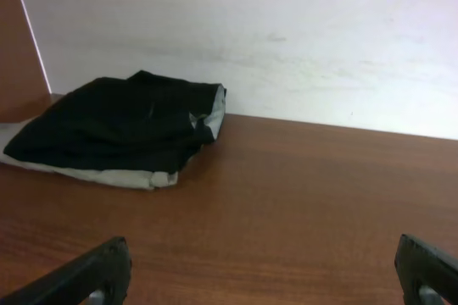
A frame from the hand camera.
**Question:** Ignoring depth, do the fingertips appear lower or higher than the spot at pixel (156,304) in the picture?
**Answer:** In the picture, the fingertips appear higher than the spot at pixel (156,304).

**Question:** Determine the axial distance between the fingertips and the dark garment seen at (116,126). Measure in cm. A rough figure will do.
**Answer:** Roughly 28 cm ahead of the tips.

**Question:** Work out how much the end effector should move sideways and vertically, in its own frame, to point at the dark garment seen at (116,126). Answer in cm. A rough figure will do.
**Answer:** To center the dark garment seen at (116,126) on the tool axis, the gripper moves 20 cm to the left and 6 cm down.

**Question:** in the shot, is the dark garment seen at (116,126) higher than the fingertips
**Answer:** Yes.

